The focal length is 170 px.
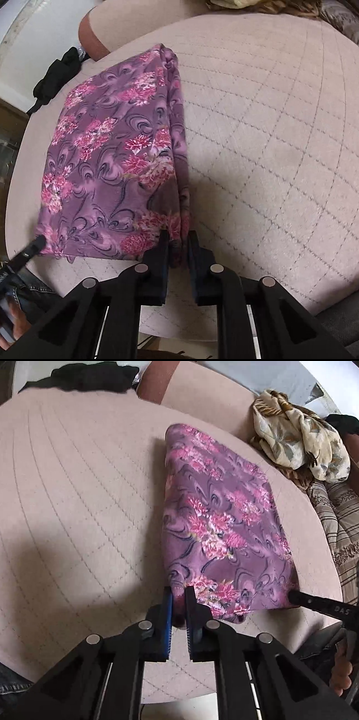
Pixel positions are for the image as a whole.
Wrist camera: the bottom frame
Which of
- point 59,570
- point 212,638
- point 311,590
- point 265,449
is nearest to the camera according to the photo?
point 212,638

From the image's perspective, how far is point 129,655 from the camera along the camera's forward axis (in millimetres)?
57

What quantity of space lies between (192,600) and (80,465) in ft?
0.711

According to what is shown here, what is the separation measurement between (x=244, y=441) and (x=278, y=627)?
25.67 inches

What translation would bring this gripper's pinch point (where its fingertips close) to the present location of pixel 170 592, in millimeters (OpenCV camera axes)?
(-6, 0, -7)

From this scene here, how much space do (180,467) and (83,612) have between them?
184 mm

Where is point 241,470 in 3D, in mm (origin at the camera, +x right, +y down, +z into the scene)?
(114, -129, 281)

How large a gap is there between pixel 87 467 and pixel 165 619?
21.2 cm

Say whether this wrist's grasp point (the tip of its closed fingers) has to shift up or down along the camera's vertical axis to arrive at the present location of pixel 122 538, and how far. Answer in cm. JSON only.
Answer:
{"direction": "up", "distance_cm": 4.1}

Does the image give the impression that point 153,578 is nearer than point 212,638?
No

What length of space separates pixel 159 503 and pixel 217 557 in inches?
4.00

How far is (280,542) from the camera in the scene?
23.4cm

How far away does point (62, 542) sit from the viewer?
0.139 metres

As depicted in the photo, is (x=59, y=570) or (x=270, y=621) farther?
(x=270, y=621)

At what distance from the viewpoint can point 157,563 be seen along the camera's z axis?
172mm

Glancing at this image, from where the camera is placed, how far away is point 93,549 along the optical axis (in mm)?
150

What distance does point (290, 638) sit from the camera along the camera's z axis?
200 millimetres

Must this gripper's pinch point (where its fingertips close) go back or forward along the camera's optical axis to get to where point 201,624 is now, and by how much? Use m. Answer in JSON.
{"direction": "back", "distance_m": 0.047}

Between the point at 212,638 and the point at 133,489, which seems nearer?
the point at 212,638

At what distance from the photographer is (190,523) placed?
6.34 inches

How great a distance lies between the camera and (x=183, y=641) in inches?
5.81

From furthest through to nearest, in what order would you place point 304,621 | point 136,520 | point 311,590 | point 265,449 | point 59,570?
point 265,449 > point 311,590 > point 304,621 > point 136,520 > point 59,570

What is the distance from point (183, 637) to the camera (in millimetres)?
149

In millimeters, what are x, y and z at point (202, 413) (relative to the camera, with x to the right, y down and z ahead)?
(81, -454, 479)

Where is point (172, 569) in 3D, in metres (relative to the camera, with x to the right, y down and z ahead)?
(-0.006, 0.023, 0.137)

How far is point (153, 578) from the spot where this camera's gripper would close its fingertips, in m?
0.042

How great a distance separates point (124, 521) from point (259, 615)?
20.8 centimetres
